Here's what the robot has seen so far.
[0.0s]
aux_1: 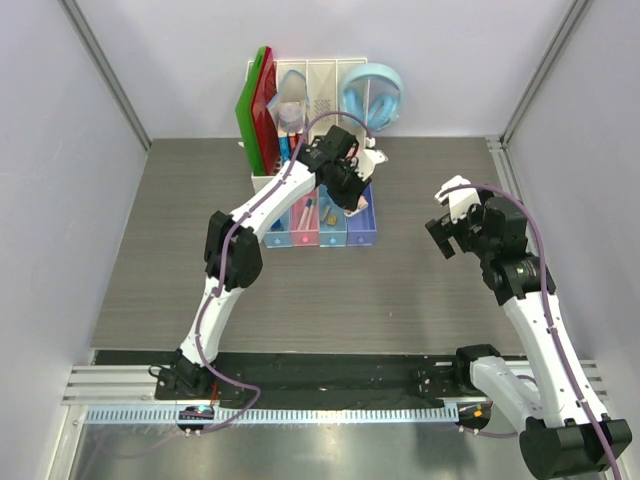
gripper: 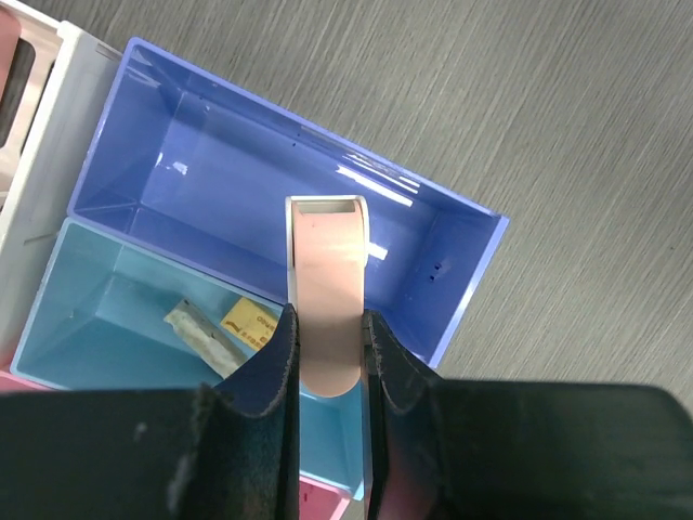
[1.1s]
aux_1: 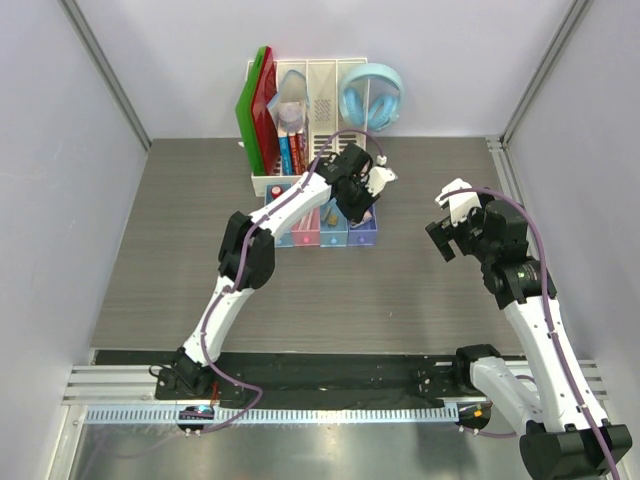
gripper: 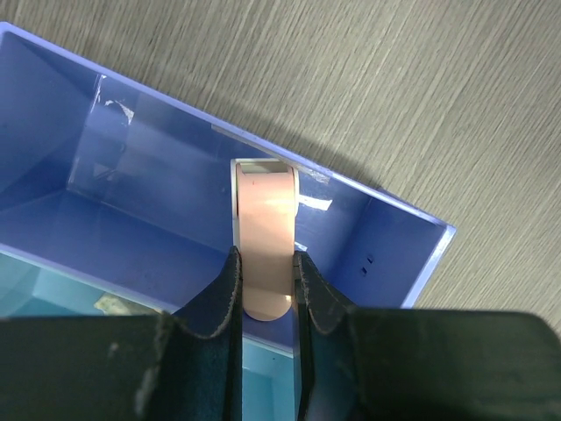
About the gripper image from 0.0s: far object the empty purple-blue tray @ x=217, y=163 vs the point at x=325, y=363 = The empty purple-blue tray @ x=217, y=163
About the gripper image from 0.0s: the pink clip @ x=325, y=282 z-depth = 13.2 cm
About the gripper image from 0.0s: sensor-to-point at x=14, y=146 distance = 22.3 cm
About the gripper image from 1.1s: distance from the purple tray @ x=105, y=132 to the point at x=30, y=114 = 4.7 cm
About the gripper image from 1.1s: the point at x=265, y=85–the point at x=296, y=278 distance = 10.8 cm
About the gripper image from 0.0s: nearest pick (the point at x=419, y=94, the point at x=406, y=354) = The point at x=406, y=354
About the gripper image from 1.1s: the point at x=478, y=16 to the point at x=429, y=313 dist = 19.8 cm
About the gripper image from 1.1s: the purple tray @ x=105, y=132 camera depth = 18.2 cm
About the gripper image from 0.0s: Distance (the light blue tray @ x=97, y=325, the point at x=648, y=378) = 35.8 cm
